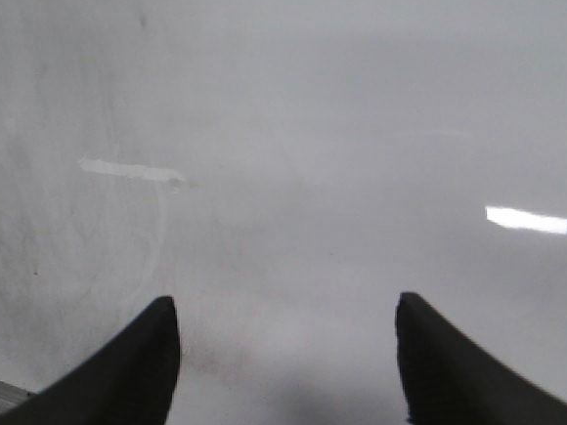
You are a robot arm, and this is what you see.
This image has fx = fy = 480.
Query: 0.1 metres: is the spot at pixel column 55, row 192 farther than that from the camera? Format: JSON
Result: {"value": true}
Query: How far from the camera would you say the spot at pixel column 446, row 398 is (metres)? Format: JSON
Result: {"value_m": 0.085}
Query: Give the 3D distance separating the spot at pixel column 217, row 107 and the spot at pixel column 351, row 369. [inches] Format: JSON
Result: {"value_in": 5.3}
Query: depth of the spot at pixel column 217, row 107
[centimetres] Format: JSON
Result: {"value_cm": 22.3}
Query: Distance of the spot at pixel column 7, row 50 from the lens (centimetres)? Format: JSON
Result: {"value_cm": 25.5}
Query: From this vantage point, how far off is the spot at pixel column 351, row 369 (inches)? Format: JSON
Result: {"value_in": 8.6}
